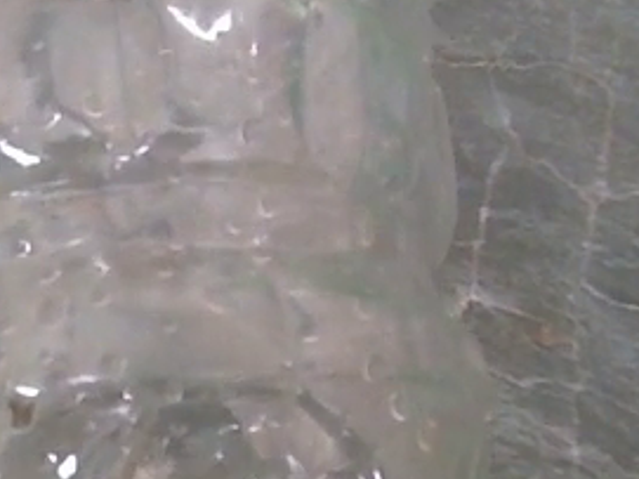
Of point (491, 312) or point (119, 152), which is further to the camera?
point (491, 312)

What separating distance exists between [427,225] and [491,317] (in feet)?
0.050

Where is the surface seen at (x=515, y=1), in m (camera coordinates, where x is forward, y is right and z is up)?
(0.143, 0.028, 0.035)

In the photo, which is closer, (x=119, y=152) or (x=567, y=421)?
(x=119, y=152)

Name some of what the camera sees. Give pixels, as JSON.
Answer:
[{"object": "bottle", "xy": [149, 291]}]

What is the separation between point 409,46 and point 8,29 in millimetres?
63

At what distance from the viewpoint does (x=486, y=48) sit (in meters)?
0.141

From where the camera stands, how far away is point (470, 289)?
0.428ft

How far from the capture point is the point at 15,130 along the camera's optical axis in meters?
0.088

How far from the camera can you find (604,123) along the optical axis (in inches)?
5.41

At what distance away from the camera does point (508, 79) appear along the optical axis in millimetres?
139

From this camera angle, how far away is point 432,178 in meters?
0.133

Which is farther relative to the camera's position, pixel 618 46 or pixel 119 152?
pixel 618 46

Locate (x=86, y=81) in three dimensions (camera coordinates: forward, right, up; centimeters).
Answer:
(9.0, -2.3, 1.6)

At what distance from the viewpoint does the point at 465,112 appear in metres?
0.138

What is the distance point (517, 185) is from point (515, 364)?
2.5cm

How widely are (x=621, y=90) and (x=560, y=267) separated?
0.028 meters

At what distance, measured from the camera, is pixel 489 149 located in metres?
0.136
